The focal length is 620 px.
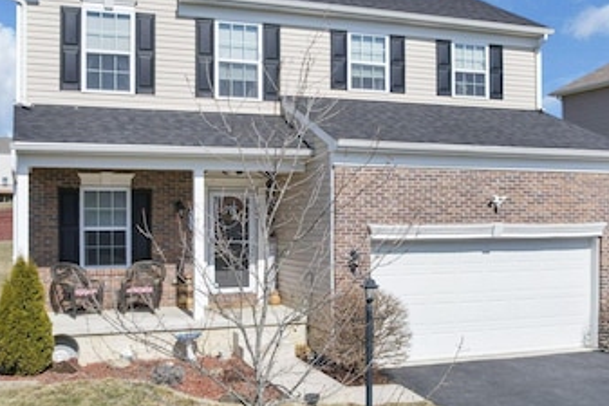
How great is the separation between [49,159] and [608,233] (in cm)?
1042

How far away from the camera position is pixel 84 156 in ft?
35.3

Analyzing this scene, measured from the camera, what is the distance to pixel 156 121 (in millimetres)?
12330

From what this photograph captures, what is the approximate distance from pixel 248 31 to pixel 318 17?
1.69 meters

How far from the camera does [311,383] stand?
926 cm

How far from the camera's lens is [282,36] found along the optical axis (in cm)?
1409

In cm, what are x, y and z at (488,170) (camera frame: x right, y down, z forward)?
(335, -59, 1136)

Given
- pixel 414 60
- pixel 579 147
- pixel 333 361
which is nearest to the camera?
pixel 333 361

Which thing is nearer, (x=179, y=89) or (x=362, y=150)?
(x=362, y=150)

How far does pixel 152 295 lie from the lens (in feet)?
38.3

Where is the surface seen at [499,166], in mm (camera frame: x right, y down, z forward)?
(3577, -658, 11463)

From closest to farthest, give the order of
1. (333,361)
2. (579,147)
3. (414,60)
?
(333,361)
(579,147)
(414,60)

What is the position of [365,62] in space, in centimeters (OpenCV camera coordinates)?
(143, -330, 1466)

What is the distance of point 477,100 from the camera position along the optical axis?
50.7 ft

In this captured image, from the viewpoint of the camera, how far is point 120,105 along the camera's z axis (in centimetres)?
1285

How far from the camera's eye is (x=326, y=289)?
1055 centimetres

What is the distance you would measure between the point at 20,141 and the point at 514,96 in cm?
1161

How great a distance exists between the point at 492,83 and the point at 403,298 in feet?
24.3

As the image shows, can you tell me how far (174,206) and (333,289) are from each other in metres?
4.55

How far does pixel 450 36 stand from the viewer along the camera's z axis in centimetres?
1538

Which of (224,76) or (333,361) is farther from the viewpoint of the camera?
(224,76)

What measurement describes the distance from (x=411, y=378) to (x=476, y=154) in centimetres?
415

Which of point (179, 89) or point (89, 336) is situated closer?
point (89, 336)
